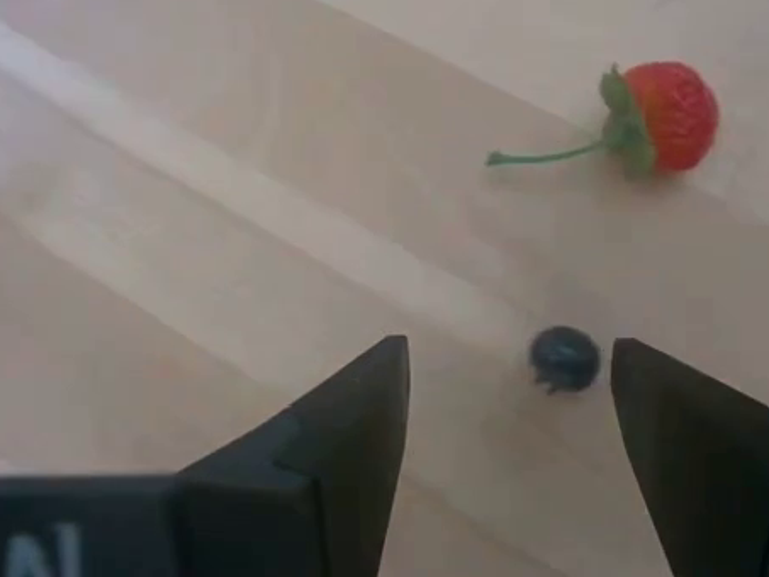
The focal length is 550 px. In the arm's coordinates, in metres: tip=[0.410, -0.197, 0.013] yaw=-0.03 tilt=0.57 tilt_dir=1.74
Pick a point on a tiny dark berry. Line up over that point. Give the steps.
Tiny dark berry: at (566, 360)
Spot straight below the gripper: (522, 371)
Gap right in the picture ≈ 0.010 m
Gap up in the picture ≈ 0.002 m
Picture right, in the arm's axes = (cos(yaw), sin(yaw)) = (cos(-0.03), sin(-0.03)) = (1.000, -0.030)
Picture up, in the arm's axes = (-sin(yaw), cos(yaw)) = (0.030, 1.000)
Move = gap right · picture right + gap up · picture up = 0.010 · (1.000, -0.030) + 0.002 · (0.030, 1.000) = (0.010, 0.002) m
New position = tip + move = (0.410, -0.197) + (0.010, 0.002) = (0.420, -0.195) m
Length of the move = √(0.010² + 0.002²) = 0.010 m
Lined up to begin with (within 0.02 m)? 0.010 < 0.02, so yes
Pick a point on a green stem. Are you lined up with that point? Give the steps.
Green stem: at (555, 155)
Spot straight below the gripper: (522, 371)
Gap right in the picture ≈ 0.009 m
Gap up in the picture ≈ 0.053 m
Picture right, in the arm's axes = (cos(yaw), sin(yaw)) = (cos(-0.03), sin(-0.03)) = (1.000, -0.030)
Picture up, in the arm's axes = (-sin(yaw), cos(yaw)) = (0.030, 1.000)
Move = gap right · picture right + gap up · picture up = 0.009 · (1.000, -0.030) + 0.053 · (0.030, 1.000) = (0.011, 0.053) m
New position = tip + move = (0.410, -0.197) + (0.011, 0.053) = (0.421, -0.144) m
Length of the move = √(0.011² + 0.053²) = 0.054 m
Lined up (within 0.02 m)? 0.054 ≥ 0.02, so no
